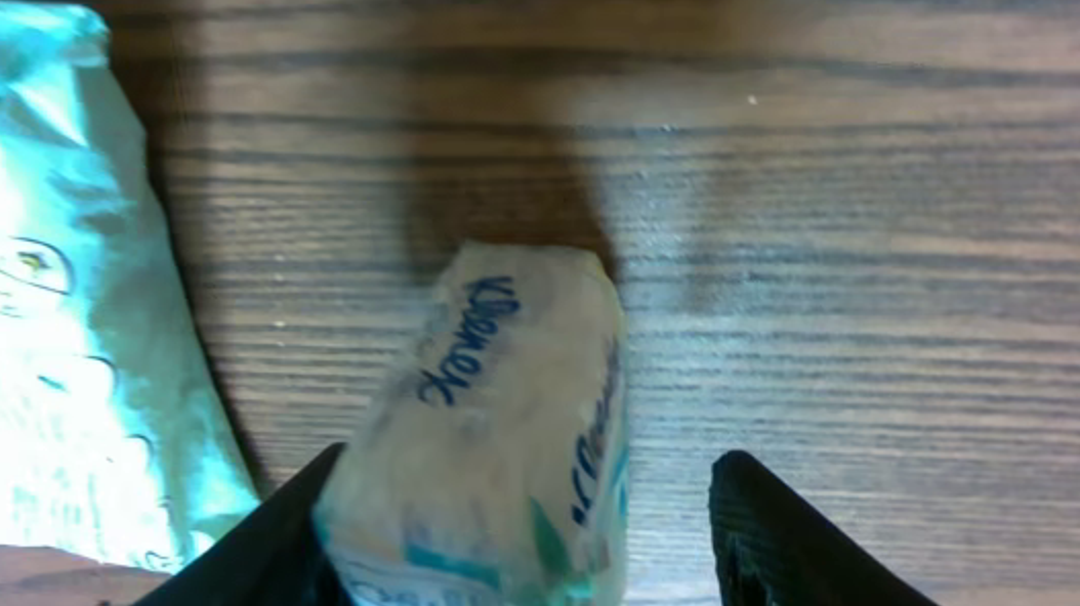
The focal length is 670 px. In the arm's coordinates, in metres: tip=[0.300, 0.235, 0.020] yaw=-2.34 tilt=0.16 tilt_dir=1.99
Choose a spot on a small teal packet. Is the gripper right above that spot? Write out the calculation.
Small teal packet: at (68, 408)
Spot straight below the gripper: (567, 354)
Offset right in the picture ≈ -0.068 m
Offset up in the picture ≈ 0.010 m (measured in the arm's xy plane; from this camera angle, the point appears below the landing spot)
Picture right, in the arm's axes = (cos(yaw), sin(yaw)) = (cos(-2.34), sin(-2.34)) = (-0.696, -0.718)
Picture up, in the arm's axes = (-sin(yaw), cos(yaw)) = (0.718, -0.696)
Move = offset right * picture right + offset up * picture up = -0.068 * (-0.696, -0.718) + 0.010 * (0.718, -0.696) = (0.055, 0.042) m
Target = tip + move = (0.300, 0.235) + (0.055, 0.042) = (0.355, 0.277) m
Length of the move = sqrt(0.055^2 + 0.042^2) = 0.069 m
Lined up (within 0.02 m)? 0.069 >= 0.02, so no
